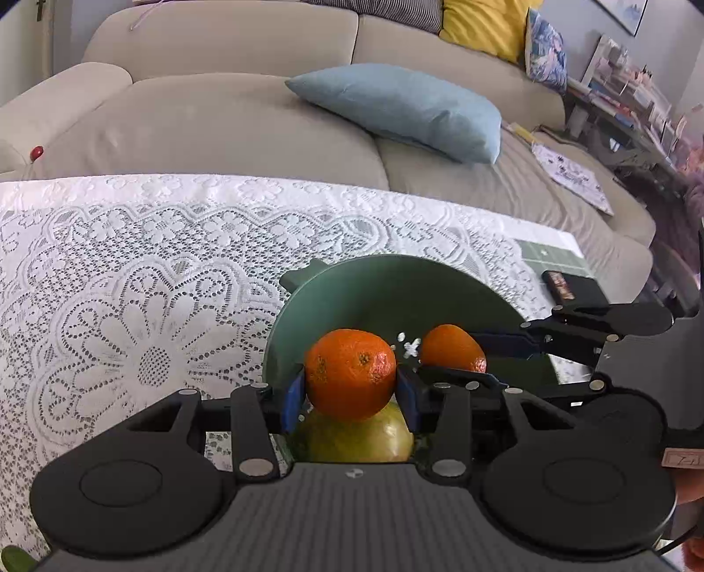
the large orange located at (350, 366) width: 3.9 centimeters.
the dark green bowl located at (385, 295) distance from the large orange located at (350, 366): 12.2 centimeters.
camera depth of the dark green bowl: 25.0 centimeters.
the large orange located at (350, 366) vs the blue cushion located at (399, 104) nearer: The large orange.
